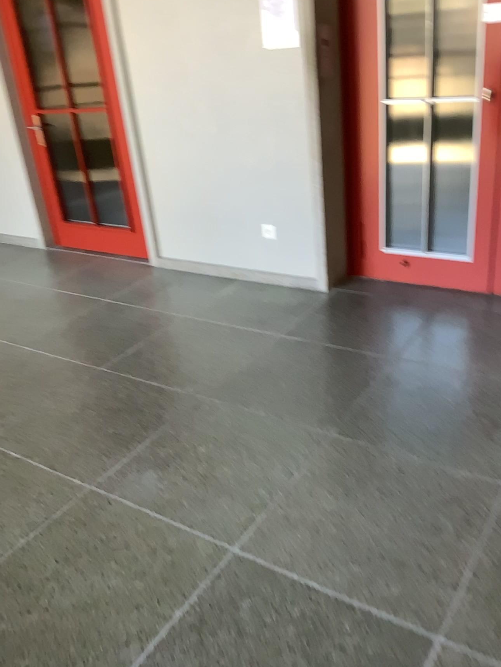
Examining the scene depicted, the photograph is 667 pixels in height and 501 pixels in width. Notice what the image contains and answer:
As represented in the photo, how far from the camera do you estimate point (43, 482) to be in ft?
7.99

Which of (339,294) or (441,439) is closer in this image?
(441,439)

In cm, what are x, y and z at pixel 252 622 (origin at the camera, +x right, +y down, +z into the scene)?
(1, 82, 177)

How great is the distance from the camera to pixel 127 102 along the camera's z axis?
4153 millimetres

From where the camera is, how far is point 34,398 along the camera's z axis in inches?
119

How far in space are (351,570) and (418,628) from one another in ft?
0.86

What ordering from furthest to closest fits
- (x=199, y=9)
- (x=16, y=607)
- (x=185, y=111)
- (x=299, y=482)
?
1. (x=185, y=111)
2. (x=199, y=9)
3. (x=299, y=482)
4. (x=16, y=607)

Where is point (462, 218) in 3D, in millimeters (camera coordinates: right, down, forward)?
(1192, -647, 3453)

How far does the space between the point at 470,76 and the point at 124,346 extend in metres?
2.32

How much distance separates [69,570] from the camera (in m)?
2.01

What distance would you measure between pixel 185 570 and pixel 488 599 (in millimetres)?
896

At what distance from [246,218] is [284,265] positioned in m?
0.39

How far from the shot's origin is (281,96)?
3.50 m

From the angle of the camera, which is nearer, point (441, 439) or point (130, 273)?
point (441, 439)

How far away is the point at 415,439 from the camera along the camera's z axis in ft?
7.99

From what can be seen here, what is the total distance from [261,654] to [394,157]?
275 cm

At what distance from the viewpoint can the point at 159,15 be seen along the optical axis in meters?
3.72

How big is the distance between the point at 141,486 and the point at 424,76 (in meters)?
2.52

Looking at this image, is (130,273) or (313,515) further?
(130,273)

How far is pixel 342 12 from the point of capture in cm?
331

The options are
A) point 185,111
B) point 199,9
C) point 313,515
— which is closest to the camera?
point 313,515

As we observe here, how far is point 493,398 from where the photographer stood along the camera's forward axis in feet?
8.59

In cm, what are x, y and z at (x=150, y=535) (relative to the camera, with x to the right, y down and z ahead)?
(-34, 68, 212)
